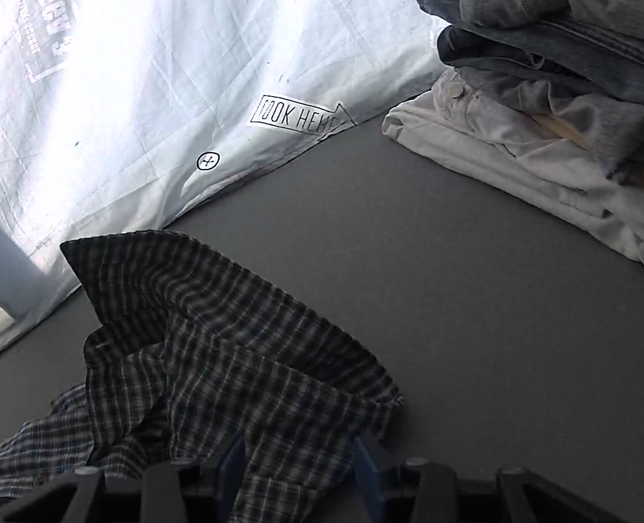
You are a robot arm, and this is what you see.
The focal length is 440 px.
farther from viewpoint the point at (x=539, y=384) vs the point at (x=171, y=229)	The point at (x=171, y=229)
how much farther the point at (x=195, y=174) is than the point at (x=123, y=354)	24.5 cm
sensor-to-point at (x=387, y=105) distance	53.4 cm
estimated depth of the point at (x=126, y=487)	8.1 cm
